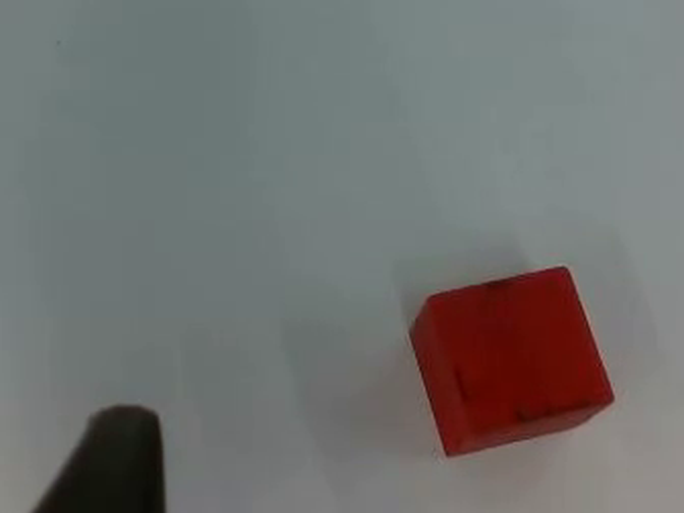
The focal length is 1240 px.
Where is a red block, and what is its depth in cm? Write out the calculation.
Location: (509, 359)
Edges: (424, 380), (596, 337)
Span in the image = sqrt((596 - 424)^2 + (380 - 337)^2) = 177 px
Actual span: about 6.3 cm
Depth = focal length * actual span / span in the image = 1240 * 6.3 / 177 = 44.1 cm
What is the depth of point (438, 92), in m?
0.51
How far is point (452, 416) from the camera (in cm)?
42.7
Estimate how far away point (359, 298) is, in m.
0.47
